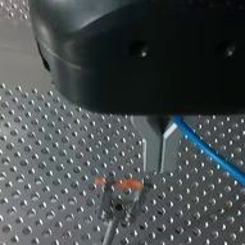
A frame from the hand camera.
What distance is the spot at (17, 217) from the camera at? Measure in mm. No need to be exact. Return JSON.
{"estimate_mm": 403}
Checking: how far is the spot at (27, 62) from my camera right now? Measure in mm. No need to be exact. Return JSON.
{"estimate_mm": 539}
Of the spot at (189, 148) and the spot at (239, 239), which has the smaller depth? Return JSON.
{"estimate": "spot at (239, 239)"}
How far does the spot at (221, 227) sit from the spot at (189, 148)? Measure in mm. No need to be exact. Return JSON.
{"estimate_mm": 107}
